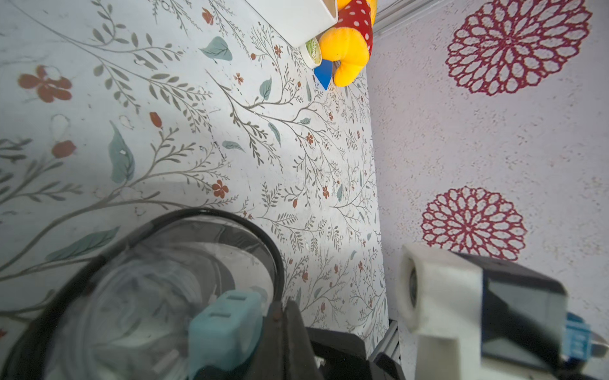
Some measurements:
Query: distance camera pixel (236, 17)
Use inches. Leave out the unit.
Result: 8.1
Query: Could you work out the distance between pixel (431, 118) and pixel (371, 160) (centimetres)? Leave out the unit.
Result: 19.7
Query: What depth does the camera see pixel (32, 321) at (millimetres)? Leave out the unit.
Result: 84
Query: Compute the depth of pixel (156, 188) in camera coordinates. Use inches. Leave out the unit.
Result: 5.1
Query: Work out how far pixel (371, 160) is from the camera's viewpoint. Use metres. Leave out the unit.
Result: 0.505
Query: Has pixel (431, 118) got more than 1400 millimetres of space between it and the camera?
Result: no
